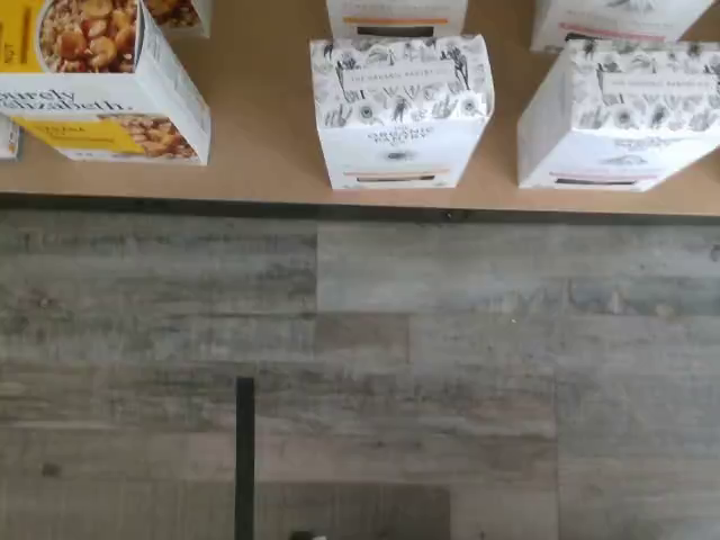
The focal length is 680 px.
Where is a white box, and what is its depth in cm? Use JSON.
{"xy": [401, 111], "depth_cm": 47.0}
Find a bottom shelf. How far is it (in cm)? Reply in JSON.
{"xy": [258, 179], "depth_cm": 65.3}
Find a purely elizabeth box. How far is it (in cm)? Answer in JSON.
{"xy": [102, 84], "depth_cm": 47.0}
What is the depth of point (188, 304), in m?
0.71
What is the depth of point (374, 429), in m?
0.69
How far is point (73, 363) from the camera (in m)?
0.71
